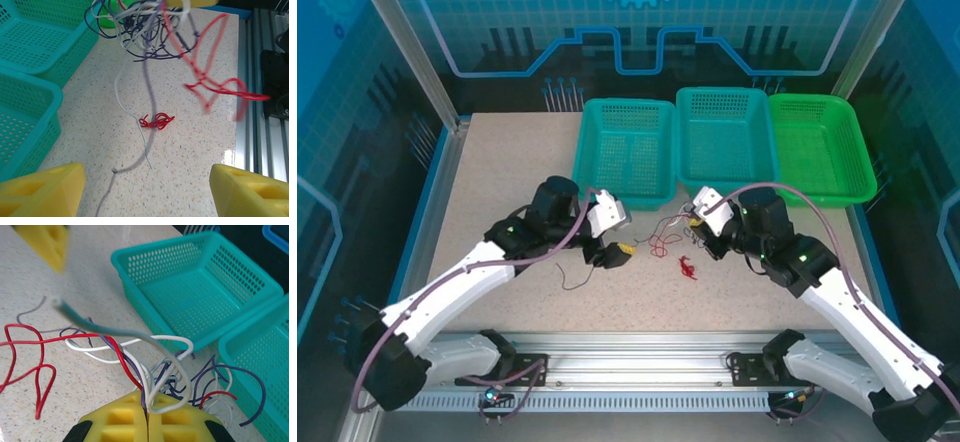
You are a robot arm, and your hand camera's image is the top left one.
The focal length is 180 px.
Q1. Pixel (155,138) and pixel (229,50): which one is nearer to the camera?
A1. Pixel (155,138)

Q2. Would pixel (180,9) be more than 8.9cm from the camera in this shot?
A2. Yes

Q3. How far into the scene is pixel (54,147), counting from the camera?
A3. 32.4cm

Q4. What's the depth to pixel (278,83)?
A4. 37.6cm

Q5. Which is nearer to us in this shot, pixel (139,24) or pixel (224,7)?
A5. Pixel (139,24)

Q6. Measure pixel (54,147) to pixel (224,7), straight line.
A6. 64.9cm

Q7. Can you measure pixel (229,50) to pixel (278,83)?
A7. 14.6cm

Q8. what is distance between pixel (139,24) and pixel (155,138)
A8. 22.1cm

